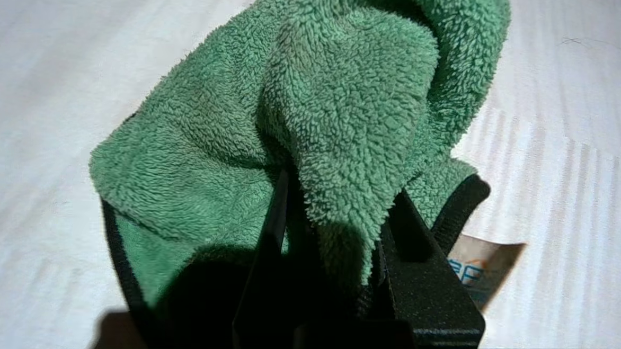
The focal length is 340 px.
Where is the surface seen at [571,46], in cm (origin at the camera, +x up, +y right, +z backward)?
(7.8, 16.0, -20.5)

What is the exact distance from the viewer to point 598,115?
192mm

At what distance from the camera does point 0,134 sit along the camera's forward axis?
0.126 m

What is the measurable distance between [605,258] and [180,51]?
0.222m

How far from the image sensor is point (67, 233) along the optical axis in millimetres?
122

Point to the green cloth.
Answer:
[315,118]

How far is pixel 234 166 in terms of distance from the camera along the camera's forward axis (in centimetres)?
11.7

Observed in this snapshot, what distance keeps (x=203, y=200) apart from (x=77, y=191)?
5.1cm

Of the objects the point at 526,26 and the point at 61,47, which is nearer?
the point at 61,47

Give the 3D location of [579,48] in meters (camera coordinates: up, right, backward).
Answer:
(0.078, 0.166, -0.206)

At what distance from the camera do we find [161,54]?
148mm

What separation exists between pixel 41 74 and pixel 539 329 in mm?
232

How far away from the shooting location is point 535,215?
0.531 feet

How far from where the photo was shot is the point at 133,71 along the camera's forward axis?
0.143 meters

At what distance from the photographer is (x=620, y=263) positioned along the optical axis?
16.3 cm

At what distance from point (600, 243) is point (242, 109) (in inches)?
7.13

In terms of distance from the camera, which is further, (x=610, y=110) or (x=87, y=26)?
(x=610, y=110)

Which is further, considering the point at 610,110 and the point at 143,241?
the point at 610,110
